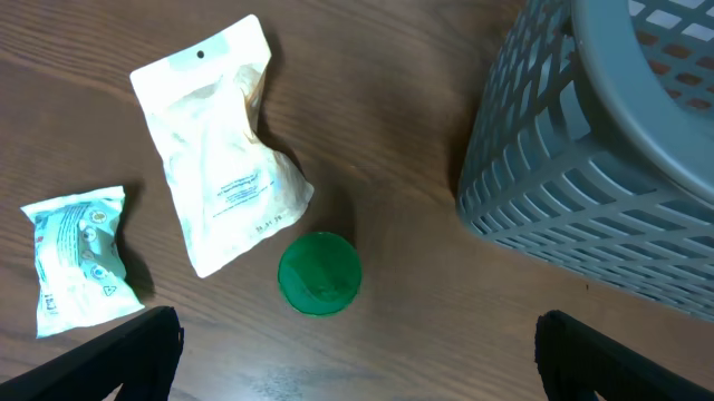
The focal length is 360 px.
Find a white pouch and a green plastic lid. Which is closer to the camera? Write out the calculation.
White pouch: at (241, 191), depth ≈ 33.3 cm
Green plastic lid: at (320, 266), depth ≈ 28.1 cm
Depths: 28.1 < 33.3
Closer to the camera: green plastic lid
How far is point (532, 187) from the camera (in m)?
0.214
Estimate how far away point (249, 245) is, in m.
0.348
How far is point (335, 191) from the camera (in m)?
0.384
